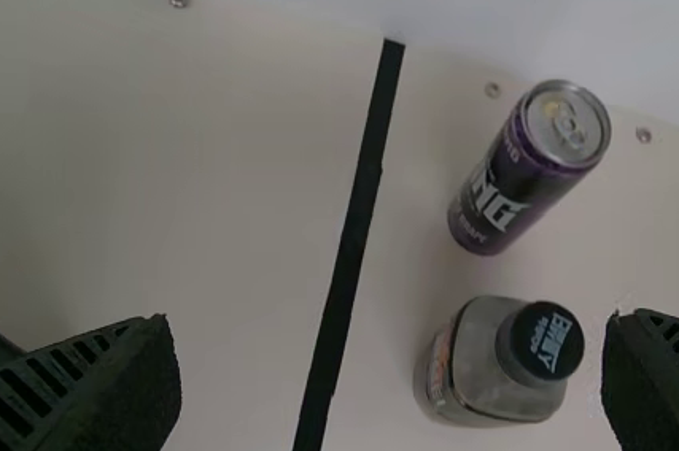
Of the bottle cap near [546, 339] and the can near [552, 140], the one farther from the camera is the can.
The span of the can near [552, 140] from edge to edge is 5 centimetres.
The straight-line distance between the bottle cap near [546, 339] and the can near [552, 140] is 12 centimetres.
